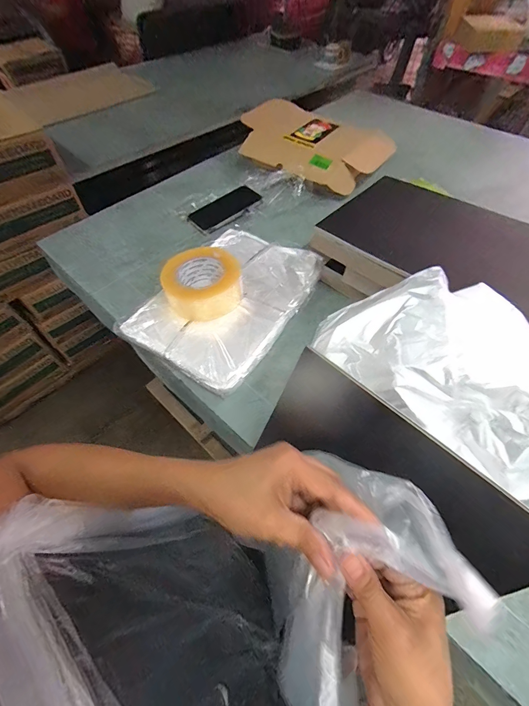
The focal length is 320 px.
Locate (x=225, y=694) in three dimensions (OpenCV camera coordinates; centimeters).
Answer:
(-2.9, 25.3, 23.7)

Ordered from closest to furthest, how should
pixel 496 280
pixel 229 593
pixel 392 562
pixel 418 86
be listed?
pixel 392 562
pixel 229 593
pixel 496 280
pixel 418 86

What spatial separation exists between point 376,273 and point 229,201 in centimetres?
42.2

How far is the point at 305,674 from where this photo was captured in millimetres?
214

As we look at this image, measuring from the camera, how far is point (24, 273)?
1.134 meters

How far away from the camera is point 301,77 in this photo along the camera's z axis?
1662mm

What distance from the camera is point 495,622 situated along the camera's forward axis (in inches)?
13.13

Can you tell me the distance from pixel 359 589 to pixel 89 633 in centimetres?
17.7

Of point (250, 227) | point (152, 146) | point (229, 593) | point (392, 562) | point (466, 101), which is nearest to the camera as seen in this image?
point (392, 562)

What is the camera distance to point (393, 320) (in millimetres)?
424

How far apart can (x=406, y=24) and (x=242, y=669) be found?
296.5cm

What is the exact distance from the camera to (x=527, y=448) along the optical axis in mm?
369

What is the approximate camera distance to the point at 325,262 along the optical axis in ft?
1.965

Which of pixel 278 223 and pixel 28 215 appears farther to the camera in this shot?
pixel 28 215

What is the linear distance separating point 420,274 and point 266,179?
0.505 metres

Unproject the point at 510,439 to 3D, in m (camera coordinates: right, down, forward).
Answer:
(0.291, 0.103, 0.377)

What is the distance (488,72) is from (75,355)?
2435 millimetres

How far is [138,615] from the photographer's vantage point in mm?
239

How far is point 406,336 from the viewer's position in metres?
0.404

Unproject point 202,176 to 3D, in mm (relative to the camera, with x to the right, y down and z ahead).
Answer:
(-169, -484, 879)

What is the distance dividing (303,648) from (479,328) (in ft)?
1.215

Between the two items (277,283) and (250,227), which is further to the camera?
(250,227)

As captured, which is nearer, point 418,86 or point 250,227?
point 250,227
